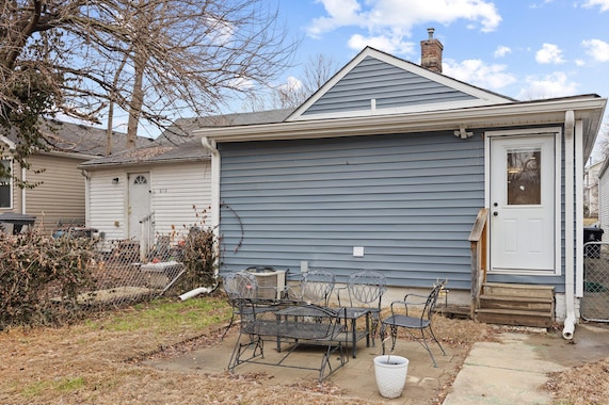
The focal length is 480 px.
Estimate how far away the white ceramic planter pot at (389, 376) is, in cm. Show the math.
Opposite edges: (391, 354), (391, 399)
True size ≈ 33.8 cm
Apparent size = 399 - 354 = 45 px
Depth = focal length × true size / apparent size = 480 × 33.8 / 45 = 360.5 cm
